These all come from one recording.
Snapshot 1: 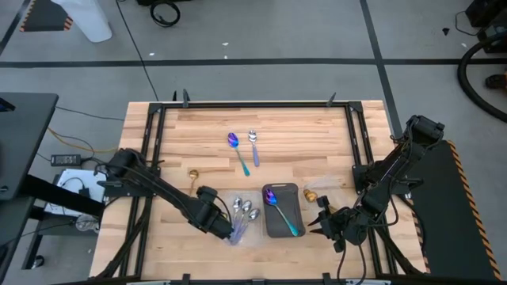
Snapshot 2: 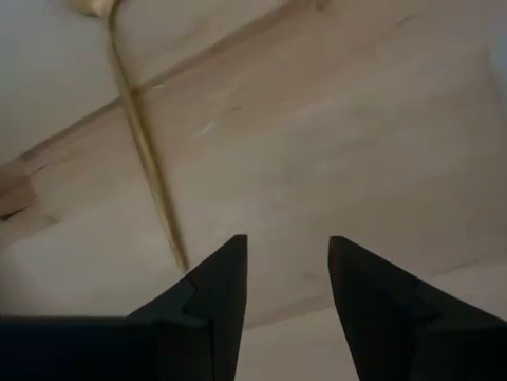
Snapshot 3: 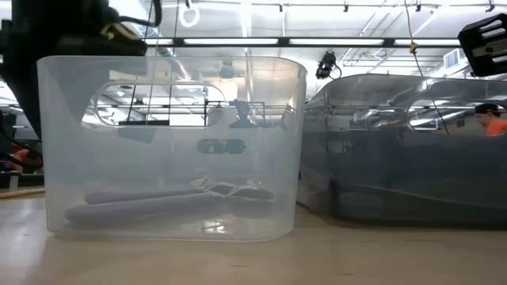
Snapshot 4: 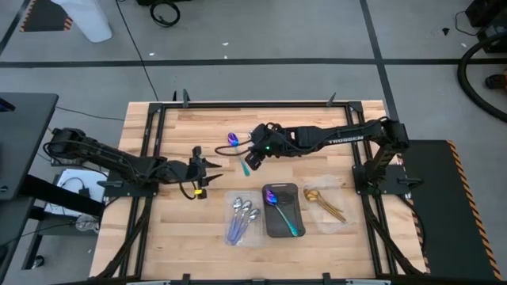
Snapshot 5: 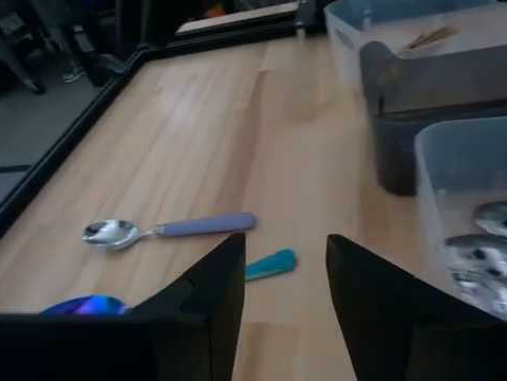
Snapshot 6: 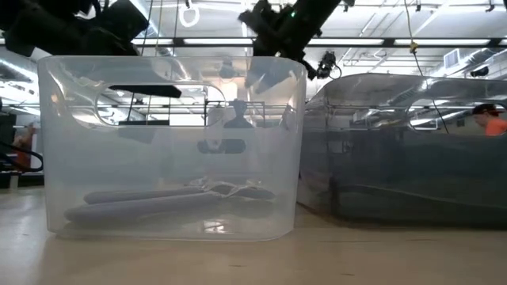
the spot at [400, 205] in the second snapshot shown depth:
0.151 m
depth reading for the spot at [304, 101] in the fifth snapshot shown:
0.441 m
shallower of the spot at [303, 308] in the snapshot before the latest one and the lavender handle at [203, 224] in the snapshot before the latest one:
the spot at [303, 308] in the snapshot before the latest one
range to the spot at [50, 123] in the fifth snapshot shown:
2.686 m
